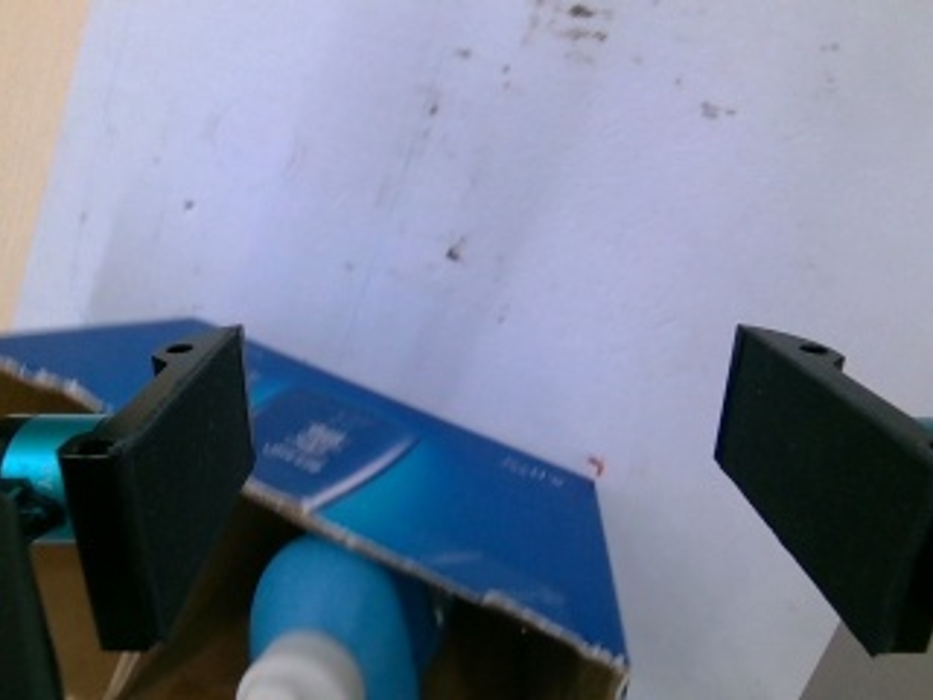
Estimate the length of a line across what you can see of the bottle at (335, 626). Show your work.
Real size ≈ 6.0 cm
Edges: (253, 613), (434, 643)
Apparent size = √((434 - 253)² + (643 - 613)²) = 183 px
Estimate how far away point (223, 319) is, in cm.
36.8
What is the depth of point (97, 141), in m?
0.367
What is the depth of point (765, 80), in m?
0.303
